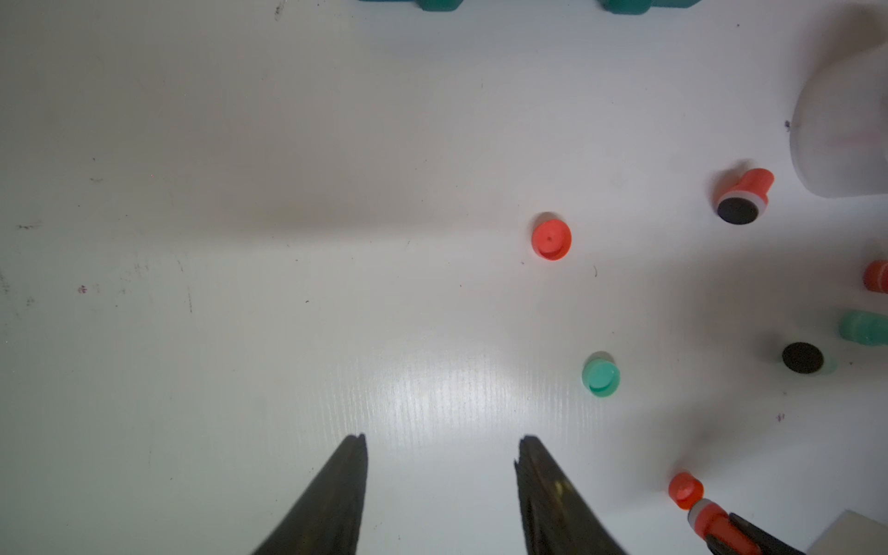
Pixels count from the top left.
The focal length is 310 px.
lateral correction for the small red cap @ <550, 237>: right
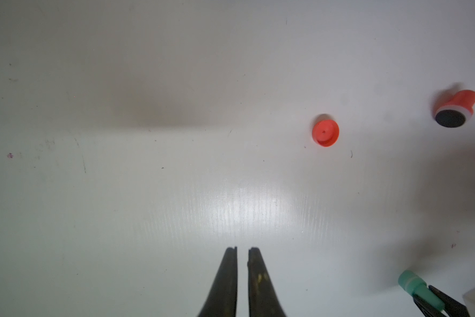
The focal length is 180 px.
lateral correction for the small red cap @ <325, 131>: right
